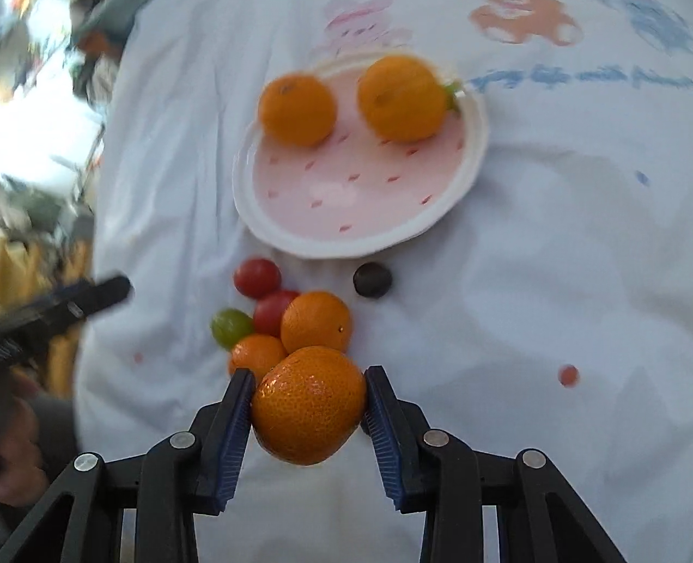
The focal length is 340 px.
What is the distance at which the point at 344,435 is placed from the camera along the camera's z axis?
3.86 inches

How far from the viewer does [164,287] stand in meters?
0.27

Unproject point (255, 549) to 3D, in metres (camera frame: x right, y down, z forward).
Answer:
(-0.054, 0.174, 0.160)

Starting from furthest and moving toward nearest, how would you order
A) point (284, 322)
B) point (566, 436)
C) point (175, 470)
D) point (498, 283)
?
point (284, 322)
point (498, 283)
point (566, 436)
point (175, 470)

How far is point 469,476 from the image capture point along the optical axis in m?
0.06

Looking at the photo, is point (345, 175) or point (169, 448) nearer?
point (169, 448)

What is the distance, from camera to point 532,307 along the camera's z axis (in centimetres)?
15.9

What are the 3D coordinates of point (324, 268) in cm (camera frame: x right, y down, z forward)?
(-1.4, -0.9, 22.6)

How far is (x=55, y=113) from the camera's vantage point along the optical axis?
1.51 m

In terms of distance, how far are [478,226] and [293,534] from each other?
0.21 metres

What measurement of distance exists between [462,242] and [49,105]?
9.283ft

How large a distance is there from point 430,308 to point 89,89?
95.5cm

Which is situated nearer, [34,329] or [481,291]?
[34,329]

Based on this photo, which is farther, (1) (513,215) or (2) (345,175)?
(2) (345,175)

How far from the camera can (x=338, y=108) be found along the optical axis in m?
0.26

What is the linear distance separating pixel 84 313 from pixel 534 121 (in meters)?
0.29

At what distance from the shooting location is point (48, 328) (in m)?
0.10

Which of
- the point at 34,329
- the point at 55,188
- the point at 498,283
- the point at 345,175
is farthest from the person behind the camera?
the point at 55,188

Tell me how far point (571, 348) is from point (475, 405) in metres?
0.06

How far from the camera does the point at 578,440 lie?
0.12 metres

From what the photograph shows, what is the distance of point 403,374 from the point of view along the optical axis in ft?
0.60

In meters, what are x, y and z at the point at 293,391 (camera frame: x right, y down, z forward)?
(-0.016, 0.033, 0.097)

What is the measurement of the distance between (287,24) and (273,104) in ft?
0.66
